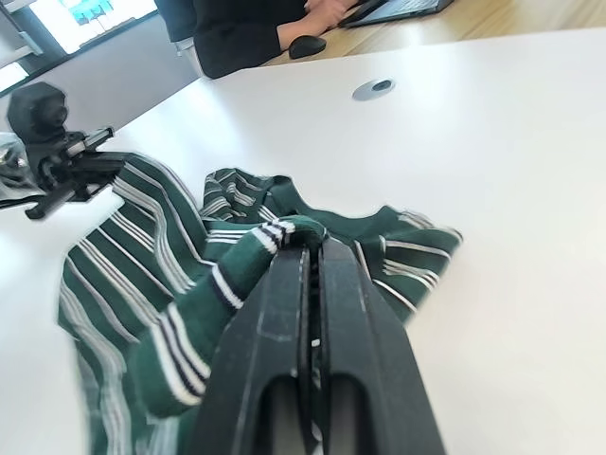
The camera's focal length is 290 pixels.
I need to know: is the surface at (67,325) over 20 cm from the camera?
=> yes
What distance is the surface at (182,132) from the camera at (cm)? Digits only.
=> 59.0
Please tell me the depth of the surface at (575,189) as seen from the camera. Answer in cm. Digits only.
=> 19.1
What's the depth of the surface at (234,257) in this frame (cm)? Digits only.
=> 9.3
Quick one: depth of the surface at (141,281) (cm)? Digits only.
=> 24.8
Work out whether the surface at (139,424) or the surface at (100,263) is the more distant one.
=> surface at (100,263)
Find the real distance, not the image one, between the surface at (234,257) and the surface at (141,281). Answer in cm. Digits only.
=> 19.8
